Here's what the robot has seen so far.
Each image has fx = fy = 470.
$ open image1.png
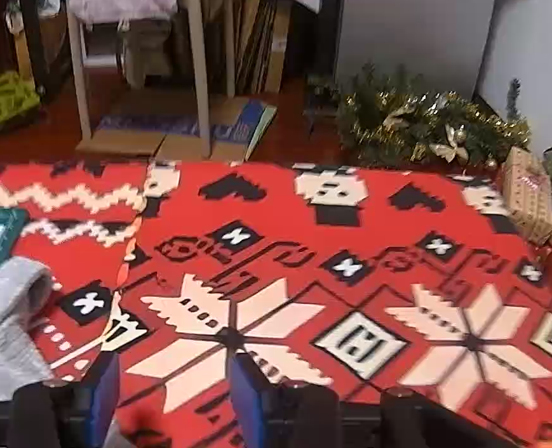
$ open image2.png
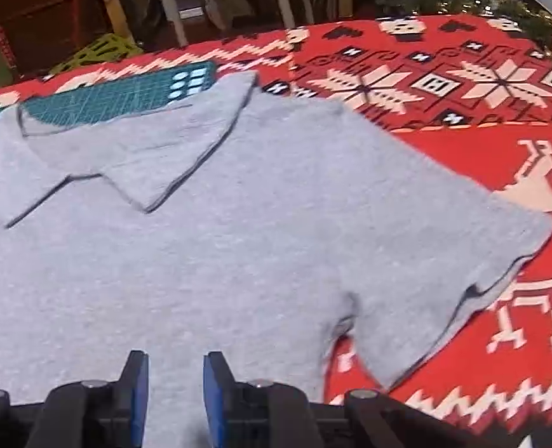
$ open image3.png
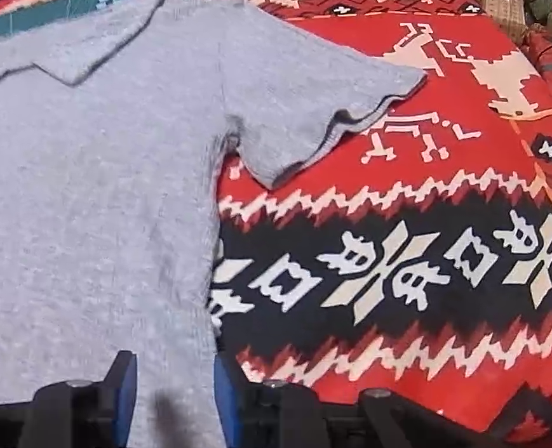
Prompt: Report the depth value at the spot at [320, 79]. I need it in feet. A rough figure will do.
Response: 1

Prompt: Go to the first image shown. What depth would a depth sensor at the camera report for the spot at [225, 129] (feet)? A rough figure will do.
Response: 4

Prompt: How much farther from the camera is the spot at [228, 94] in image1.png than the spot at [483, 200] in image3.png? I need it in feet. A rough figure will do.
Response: 4

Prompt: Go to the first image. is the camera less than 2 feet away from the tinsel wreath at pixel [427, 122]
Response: No.

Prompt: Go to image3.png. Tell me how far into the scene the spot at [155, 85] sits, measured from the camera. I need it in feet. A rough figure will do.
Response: 1

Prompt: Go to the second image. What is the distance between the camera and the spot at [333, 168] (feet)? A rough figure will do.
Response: 1

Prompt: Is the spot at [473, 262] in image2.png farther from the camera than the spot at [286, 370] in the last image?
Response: Yes.

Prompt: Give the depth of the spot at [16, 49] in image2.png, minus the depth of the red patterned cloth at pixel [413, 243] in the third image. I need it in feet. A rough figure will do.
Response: 5

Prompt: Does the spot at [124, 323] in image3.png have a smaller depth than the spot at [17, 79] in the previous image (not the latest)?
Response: Yes.

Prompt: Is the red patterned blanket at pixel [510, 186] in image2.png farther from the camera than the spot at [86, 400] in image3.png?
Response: Yes.

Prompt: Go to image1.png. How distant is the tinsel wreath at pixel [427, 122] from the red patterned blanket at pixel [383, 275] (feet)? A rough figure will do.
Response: 4

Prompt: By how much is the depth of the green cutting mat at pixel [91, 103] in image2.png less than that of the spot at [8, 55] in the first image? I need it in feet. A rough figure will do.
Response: 3

